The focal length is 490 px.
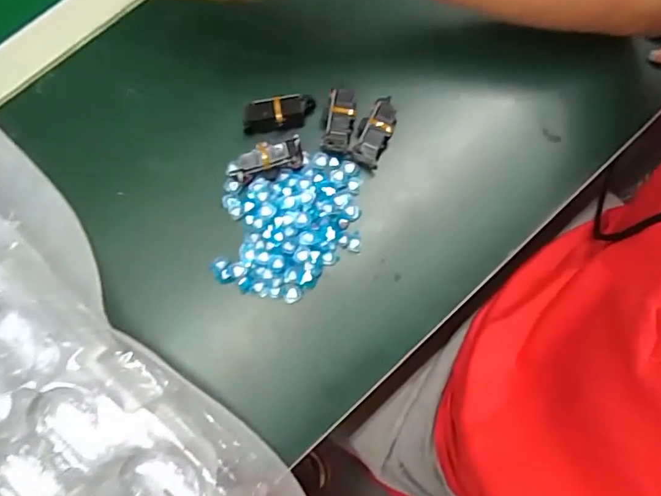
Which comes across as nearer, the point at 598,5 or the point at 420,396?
the point at 598,5

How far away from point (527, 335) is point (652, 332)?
151mm

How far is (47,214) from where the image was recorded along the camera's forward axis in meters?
0.358

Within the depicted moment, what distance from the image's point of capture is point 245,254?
1.153 feet

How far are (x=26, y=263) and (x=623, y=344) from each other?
368 mm

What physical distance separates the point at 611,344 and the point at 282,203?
0.229 meters

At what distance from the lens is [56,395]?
30.2 cm

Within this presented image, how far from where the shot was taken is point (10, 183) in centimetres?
35.8

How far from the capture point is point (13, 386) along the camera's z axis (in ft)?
0.998

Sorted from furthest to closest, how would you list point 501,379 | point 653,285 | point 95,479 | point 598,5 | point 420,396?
point 420,396
point 501,379
point 598,5
point 95,479
point 653,285

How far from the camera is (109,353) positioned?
0.309 metres

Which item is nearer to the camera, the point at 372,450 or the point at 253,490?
the point at 253,490

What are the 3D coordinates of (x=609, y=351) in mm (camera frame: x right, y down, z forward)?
(161, 59, 279)

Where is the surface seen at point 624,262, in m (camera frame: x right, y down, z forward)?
(0.193, 0.009, 0.314)

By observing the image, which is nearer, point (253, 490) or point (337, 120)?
point (253, 490)

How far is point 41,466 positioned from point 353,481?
50.3 centimetres

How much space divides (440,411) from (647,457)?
0.254 metres

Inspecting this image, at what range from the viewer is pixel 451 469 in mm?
442

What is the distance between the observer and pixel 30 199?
1.175ft

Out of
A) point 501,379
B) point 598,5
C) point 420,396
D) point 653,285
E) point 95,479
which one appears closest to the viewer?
point 653,285

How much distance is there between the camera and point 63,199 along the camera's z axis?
36.0cm

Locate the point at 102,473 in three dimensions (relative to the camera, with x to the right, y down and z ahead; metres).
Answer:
(-0.136, 0.134, 0.295)

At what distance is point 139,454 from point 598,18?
41.8 centimetres
